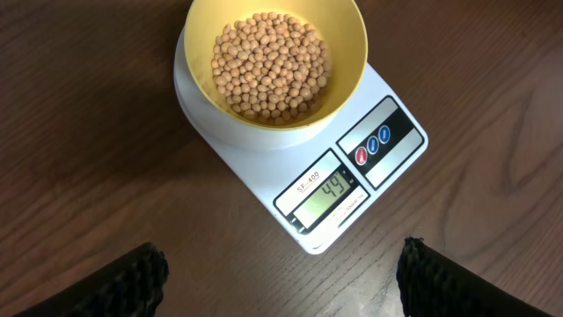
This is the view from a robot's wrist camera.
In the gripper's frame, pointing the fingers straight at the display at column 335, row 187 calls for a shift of 45 mm to the right and 56 mm down.
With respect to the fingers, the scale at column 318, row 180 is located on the right.
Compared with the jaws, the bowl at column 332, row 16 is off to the right.
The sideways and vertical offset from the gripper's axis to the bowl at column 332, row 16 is 37 mm to the right and 75 mm up.
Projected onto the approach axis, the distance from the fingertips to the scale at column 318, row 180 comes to 138 mm.
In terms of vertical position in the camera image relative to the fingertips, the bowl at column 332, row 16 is further up.
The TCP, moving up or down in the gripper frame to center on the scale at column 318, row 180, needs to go 49 mm down.
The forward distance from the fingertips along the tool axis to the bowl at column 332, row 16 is 164 mm.
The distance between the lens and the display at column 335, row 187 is 243 mm.
